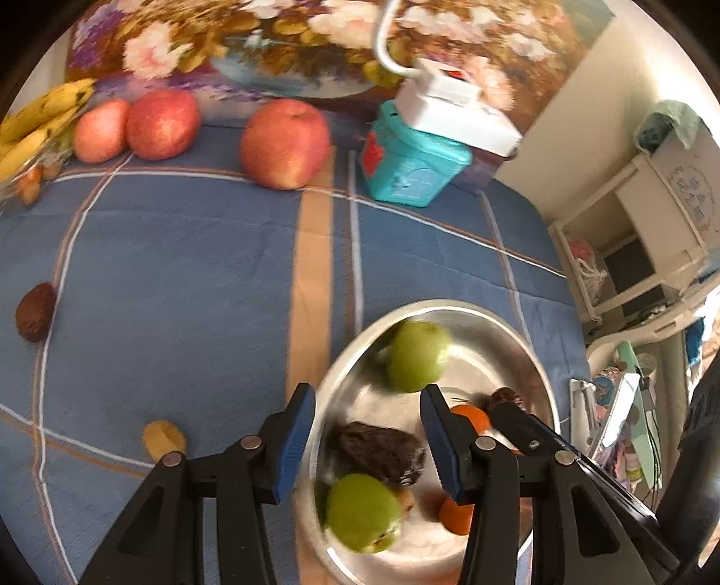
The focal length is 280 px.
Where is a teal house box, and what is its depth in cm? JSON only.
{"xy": [414, 167], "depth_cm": 20.5}
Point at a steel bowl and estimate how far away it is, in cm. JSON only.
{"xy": [471, 310], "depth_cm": 19.4}
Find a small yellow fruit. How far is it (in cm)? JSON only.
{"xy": [164, 439], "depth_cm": 10.3}
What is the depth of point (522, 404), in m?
0.190
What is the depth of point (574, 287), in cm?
39.7
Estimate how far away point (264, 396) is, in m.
0.147
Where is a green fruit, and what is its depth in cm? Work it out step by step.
Position in the image: (416, 356)
Edges: (412, 392), (424, 321)
Apparent span = sqrt((424 - 412)**2 + (392 - 321)**2) = 72 px
Actual span ~ 4.3 cm
Distance from the camera = focal length * actual span / apparent span = 280 * 4.3 / 72 = 16.7 cm
